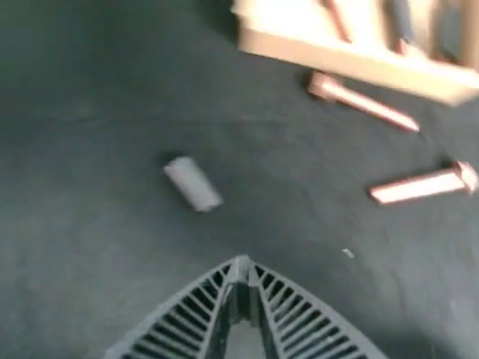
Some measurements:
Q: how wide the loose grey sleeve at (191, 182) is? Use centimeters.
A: Probably around 2.0 cm.
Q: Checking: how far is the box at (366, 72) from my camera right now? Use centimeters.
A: 28.5 cm, roughly.
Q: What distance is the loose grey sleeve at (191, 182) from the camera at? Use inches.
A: It's 10.6 in away.
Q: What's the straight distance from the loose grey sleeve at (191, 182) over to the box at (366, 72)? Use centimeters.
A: Approximately 14.0 cm.
